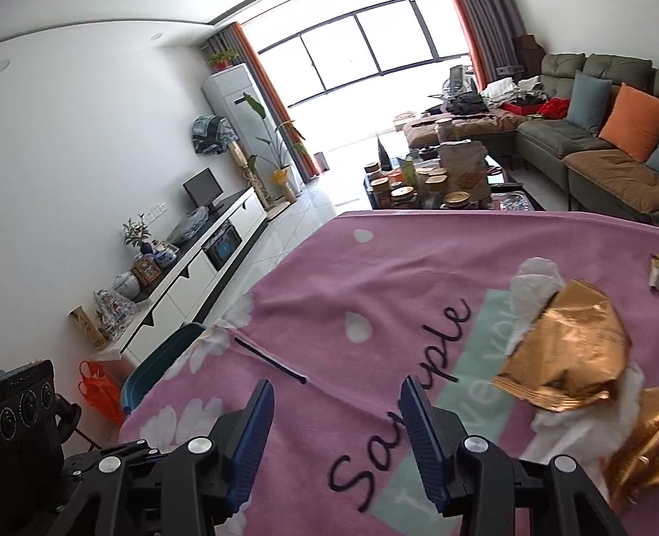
Along the camera's viewing axis, the surface at [171, 138] is 2.50 m out.
The z-distance from the camera to the surface at [127, 303] is 1.62 m.
The camera sees the surface at [271, 65] at a depth of 4.05 m.
Of the pair the surface at [395, 383] and the surface at [406, 172], the one farther out is the surface at [406, 172].
Relative to the camera, the surface at [529, 74] sits at a depth of 2.26 m.
The distance of the surface at [271, 65] from the surface at [529, 74] is about 3.53 m.
The camera's distance to the surface at [281, 310] comes out to 0.33 m.
